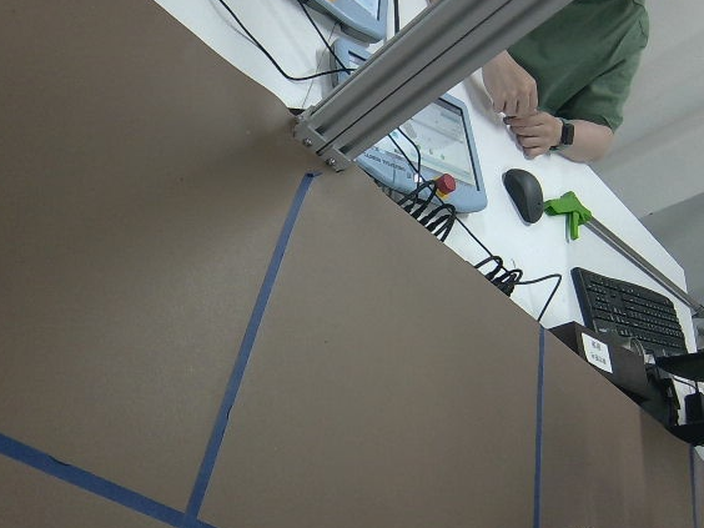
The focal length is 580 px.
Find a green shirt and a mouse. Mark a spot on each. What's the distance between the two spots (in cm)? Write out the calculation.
Green shirt: at (581, 55), depth ≈ 127.5 cm
Mouse: at (522, 185), depth ≈ 105.4 cm
Difference across the image ≈ 39.0 cm
Depth difference = 127.5 − 105.4 = 22.1 cm
Distance = √(difference across the image² + depth difference²) = √(39.0² + 22.1²) = 44.8 cm
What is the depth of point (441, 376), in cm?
61.0
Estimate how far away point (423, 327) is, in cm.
61.8
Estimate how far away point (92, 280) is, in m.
0.407
